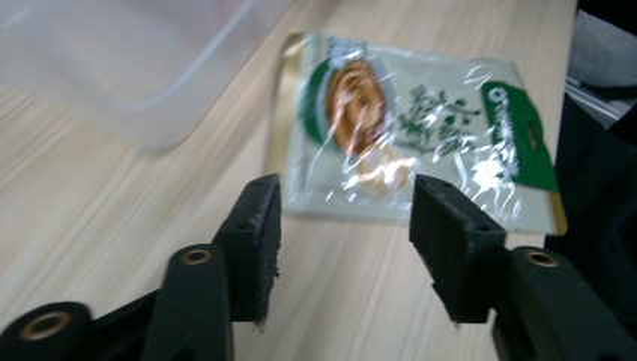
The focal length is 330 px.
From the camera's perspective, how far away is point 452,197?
0.286 feet

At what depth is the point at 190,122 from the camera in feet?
0.549

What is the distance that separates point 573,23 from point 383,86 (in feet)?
0.721

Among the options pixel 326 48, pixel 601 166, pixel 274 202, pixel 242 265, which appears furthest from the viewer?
pixel 601 166

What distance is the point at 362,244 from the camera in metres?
0.172

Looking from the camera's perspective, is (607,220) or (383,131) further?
(607,220)

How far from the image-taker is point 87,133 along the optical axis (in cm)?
17.2

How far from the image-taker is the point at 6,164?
15.9 centimetres

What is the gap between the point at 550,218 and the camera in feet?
0.639

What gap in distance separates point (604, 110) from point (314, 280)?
1619 millimetres

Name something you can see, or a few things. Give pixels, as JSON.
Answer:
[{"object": "flat green-and-clear snack packet", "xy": [421, 131]}]

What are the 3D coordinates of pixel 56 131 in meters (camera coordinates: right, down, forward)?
(-0.138, -0.026, 0.170)

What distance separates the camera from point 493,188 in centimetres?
19.3

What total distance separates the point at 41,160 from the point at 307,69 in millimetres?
147

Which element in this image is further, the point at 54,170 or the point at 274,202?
the point at 54,170

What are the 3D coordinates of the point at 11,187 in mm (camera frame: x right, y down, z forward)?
(-147, 3, 155)

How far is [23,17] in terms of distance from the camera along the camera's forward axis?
0.636 ft

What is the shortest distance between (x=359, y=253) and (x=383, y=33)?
16.4 cm
